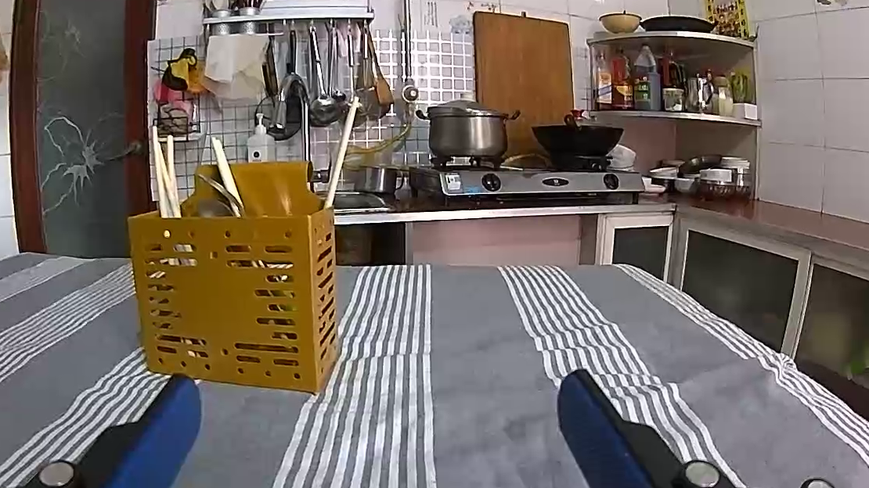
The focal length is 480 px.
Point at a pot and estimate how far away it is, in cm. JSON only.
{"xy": [466, 133], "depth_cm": 136.6}
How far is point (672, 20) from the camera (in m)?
1.48
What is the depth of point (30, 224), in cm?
155.8
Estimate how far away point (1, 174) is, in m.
1.49
